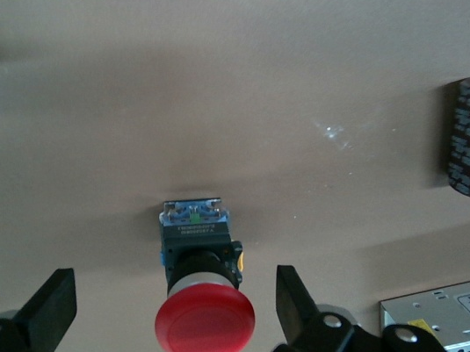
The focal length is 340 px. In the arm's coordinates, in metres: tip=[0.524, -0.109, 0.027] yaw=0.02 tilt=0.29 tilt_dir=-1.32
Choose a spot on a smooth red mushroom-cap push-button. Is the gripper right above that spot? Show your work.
Smooth red mushroom-cap push-button: pixel (204, 326)
Spot straight below the gripper: (178, 274)
Error right in the picture ≈ 0.009 m
Error up in the picture ≈ 0.010 m, after correcting for the viewing angle (in raw pixels, the point is below the landing spot)
Picture right, in the arm's axes = (cos(yaw), sin(yaw)) = (cos(0.02), sin(0.02)) = (1.000, 0.020)
Picture up, in the arm's axes = (-sin(yaw), cos(yaw)) = (-0.020, 1.000)
Move = error right * picture right + error up * picture up = 0.009 * (1.000, 0.020) + 0.010 * (-0.020, 1.000) = (0.009, 0.010) m
New position = tip + move = (0.524, -0.109) + (0.009, 0.010) = (0.533, -0.099) m
Length of the move = sqrt(0.009^2 + 0.010^2) = 0.013 m
Lined up (within 0.02 m)? 0.013 < 0.02, so yes
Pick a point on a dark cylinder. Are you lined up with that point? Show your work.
Dark cylinder: pixel (465, 137)
Spot straight below the gripper: (178, 274)
Error right in the picture ≈ 0.156 m
Error up in the picture ≈ 0.054 m
Picture right, in the arm's axes = (cos(yaw), sin(yaw)) = (cos(0.02), sin(0.02)) = (1.000, 0.020)
Picture up, in the arm's axes = (-sin(yaw), cos(yaw)) = (-0.020, 1.000)
Move = error right * picture right + error up * picture up = 0.156 * (1.000, 0.020) + 0.054 * (-0.020, 1.000) = (0.155, 0.057) m
New position = tip + move = (0.524, -0.109) + (0.155, 0.057) = (0.679, -0.052) m
Length of the move = sqrt(0.155^2 + 0.057^2) = 0.165 m
Lined up (within 0.02 m)? 0.165 >= 0.02, so no
